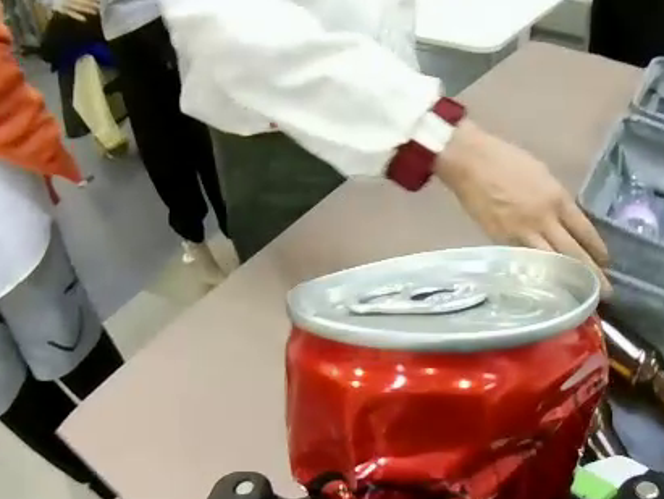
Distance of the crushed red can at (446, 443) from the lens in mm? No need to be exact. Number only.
98
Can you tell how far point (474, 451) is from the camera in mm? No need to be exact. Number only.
98
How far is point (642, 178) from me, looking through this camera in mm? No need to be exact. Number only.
743
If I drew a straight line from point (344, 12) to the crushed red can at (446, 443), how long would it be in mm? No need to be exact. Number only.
709
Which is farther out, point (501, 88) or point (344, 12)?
point (501, 88)
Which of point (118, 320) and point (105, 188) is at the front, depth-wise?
point (118, 320)
